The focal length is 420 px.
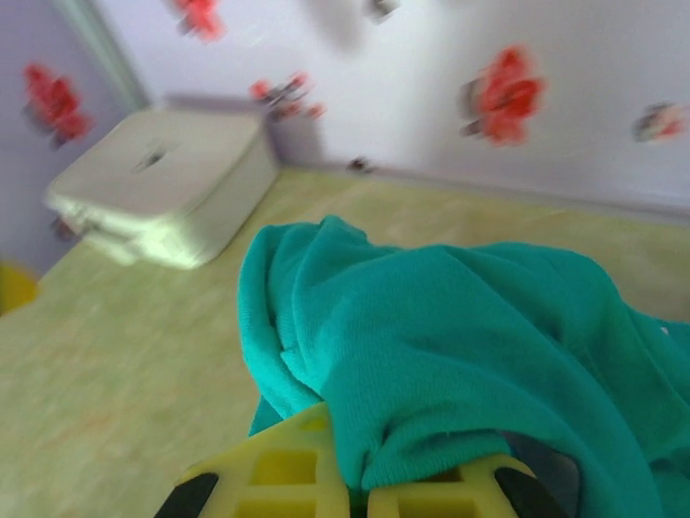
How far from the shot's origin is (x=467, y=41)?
445mm

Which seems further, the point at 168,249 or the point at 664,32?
the point at 168,249

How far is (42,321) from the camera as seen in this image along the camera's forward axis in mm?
538

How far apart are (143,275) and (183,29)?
353mm

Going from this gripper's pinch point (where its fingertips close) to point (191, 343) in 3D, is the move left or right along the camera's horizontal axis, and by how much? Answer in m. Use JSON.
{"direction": "left", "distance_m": 0.179}

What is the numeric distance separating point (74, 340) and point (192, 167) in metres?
0.26

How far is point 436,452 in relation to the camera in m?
0.07

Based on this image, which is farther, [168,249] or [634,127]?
[168,249]

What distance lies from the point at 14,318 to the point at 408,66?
1.970ft

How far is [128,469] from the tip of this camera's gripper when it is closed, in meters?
0.40

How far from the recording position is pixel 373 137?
0.59 meters

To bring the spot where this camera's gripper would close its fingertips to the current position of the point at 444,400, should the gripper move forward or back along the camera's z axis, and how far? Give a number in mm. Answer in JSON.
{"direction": "back", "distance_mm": 26}

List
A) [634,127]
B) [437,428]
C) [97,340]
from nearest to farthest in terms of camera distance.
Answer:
[437,428], [634,127], [97,340]

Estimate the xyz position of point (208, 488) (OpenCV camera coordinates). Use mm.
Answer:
(-20, 33, 60)

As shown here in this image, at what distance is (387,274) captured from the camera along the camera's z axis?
8.3 centimetres

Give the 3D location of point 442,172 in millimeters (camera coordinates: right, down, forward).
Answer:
(131, -122, 583)

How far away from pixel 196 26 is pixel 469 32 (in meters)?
0.38

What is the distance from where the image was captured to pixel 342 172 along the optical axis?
64.4cm

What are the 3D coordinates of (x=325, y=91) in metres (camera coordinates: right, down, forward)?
(-0.031, -0.229, 0.569)

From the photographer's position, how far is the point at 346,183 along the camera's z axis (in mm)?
605

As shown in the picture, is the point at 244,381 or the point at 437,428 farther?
the point at 244,381

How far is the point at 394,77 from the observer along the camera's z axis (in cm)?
51.2

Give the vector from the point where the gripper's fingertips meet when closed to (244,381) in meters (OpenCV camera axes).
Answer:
(-0.108, 0.088, 0.337)

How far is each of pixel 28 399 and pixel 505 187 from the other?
0.62 metres

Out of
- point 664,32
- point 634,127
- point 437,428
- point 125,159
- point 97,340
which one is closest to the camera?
point 437,428

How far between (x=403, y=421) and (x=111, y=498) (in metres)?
0.43

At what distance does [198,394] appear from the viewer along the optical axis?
0.43 metres
